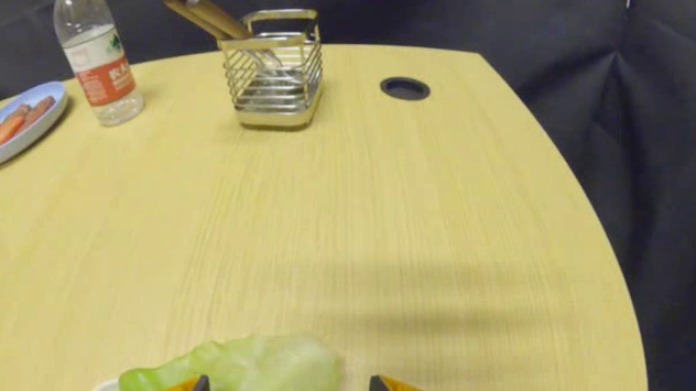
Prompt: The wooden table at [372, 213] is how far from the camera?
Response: approx. 25.2 centimeters

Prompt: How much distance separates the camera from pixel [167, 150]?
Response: approx. 30.5 centimeters

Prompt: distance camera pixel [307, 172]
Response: approx. 28.3 centimeters

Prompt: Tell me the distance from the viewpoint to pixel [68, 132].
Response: approx. 34.1 centimeters

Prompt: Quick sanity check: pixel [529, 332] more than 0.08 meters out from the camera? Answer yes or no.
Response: yes

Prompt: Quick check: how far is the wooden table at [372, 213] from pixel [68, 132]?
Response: approx. 39.3 centimeters

